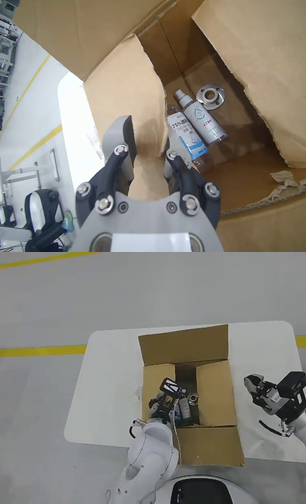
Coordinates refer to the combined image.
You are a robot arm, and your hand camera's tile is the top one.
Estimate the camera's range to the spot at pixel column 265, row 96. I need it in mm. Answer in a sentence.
Seen from the camera, the spot at pixel column 265, row 96 lies at a depth of 108 mm.

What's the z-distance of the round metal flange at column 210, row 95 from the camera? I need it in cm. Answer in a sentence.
From the viewpoint of this photo, the round metal flange at column 210, row 95 is 24 cm away.

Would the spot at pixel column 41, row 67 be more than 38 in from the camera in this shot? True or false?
true

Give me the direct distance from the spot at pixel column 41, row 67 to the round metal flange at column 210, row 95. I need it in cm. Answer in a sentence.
The round metal flange at column 210, row 95 lies at a distance from the spot at pixel column 41, row 67 of about 301 cm.

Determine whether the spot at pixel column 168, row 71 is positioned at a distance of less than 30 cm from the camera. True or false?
true

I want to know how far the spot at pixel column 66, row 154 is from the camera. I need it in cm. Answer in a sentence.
The camera sees the spot at pixel column 66, row 154 at a depth of 150 cm.

